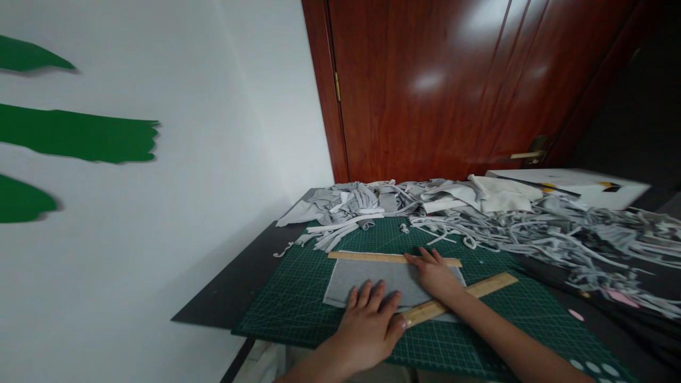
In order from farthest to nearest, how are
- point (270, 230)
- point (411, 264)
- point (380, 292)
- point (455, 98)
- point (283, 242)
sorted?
point (455, 98) > point (270, 230) > point (283, 242) > point (411, 264) > point (380, 292)

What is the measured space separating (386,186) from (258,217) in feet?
2.292

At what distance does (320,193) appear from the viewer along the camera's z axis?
2.703 ft

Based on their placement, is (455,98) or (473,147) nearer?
(455,98)

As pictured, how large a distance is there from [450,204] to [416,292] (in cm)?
35.2

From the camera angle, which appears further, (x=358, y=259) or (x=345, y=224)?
(x=345, y=224)

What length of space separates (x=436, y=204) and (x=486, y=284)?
287 millimetres

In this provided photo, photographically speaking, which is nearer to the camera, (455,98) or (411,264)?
(411,264)

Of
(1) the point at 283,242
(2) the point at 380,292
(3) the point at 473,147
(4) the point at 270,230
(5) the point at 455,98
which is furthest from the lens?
(3) the point at 473,147

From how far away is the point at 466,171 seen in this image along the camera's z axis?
84.2cm

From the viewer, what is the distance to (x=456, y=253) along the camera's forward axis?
17.37 inches

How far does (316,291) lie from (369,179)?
2.417 feet

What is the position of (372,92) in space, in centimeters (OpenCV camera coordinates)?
(10.8, -57.1, 72.3)

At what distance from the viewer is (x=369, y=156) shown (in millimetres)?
884

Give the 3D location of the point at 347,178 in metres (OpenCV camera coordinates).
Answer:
(-0.001, -0.104, 0.960)

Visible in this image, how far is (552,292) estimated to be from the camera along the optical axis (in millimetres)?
328

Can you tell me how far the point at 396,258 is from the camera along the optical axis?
43.4 cm

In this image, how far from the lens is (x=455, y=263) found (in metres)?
0.405

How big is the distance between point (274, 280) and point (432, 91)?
3.344ft

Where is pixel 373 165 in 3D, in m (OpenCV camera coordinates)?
(0.144, -0.193, 0.906)

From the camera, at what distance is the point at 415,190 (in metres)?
0.696

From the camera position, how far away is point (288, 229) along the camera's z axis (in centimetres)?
60.2

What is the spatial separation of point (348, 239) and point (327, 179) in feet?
1.972
